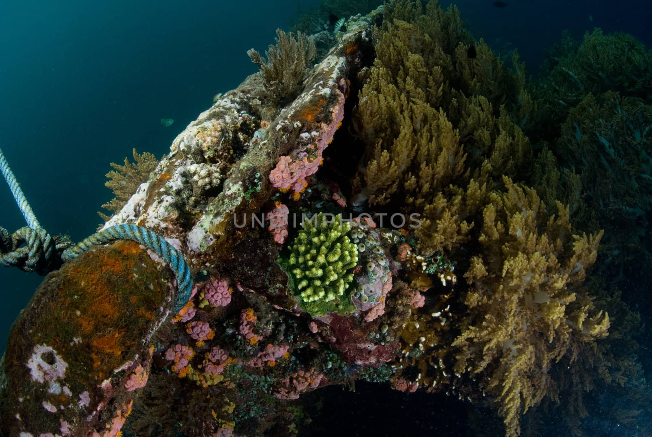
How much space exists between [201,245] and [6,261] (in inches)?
55.4

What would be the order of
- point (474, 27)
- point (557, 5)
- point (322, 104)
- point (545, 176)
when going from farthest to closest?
point (557, 5), point (474, 27), point (545, 176), point (322, 104)

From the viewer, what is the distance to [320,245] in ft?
10.7

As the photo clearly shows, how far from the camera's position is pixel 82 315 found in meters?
2.09

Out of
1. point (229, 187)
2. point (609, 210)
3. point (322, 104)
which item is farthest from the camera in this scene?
point (609, 210)

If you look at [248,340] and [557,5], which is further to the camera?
[557,5]

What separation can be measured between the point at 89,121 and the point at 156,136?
1305 centimetres

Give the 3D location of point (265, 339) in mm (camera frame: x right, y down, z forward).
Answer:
(-736, 1482, 3816)

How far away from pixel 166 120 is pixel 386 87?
12.5 meters

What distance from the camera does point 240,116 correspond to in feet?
14.4

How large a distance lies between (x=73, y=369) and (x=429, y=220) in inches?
133

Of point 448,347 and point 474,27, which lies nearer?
point 448,347

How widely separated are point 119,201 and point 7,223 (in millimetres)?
39135

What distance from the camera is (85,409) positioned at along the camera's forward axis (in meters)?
2.09

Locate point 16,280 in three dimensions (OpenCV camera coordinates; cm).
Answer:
(-2794, 562, 2809)

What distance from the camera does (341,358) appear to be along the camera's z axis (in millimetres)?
3854

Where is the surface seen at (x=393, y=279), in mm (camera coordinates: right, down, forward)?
(794, 719, 3691)

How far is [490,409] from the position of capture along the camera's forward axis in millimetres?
5137

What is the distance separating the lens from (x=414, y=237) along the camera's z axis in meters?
3.77

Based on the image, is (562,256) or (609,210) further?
(609,210)

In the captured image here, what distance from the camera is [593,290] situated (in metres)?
4.50

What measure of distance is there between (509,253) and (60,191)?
38.4 metres

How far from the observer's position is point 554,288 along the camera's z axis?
11.6 feet
